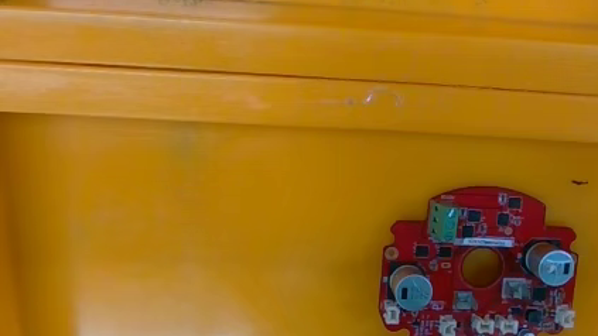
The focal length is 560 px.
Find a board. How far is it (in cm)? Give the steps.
Position in the image: (477, 281)
Endpoints: (382, 277), (574, 286)
Apparent size = √((574 − 382)² + (286 − 277)²) = 192 px
Actual size ≈ 9.0 cm
Distance = focal length × actual size / apparent size = 560 × 9.0 / 192 = 26.2 cm
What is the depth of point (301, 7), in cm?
22.1
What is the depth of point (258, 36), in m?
0.162
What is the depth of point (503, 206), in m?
0.249
